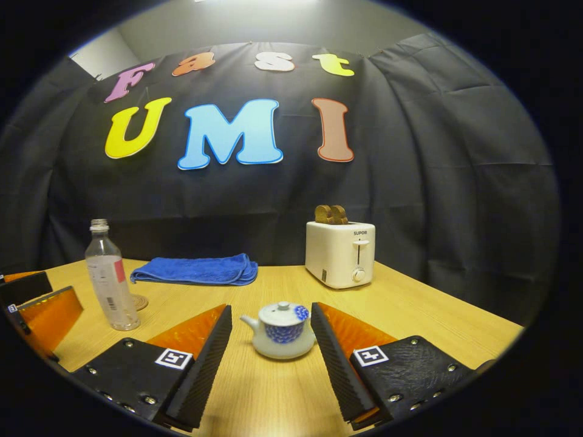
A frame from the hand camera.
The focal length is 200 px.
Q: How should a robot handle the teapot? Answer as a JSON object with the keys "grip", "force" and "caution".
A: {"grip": "close the fingers evenly around the body", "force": "gentle but secure", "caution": "keep it upright so the lid does not fall off, and avoid knocking the spout"}
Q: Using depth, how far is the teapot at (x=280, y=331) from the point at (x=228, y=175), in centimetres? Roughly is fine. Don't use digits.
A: Fifty-three centimetres
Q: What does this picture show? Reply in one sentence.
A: A fisheye view shows gripper fingers around a small blue-and-white teapot on a table, with a clear bottle, a folded blue towel and a white toaster holding bread behind it, and colourful letters on a black cloth backdrop.
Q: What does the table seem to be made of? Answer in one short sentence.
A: It seems to be made of light-coloured wood.
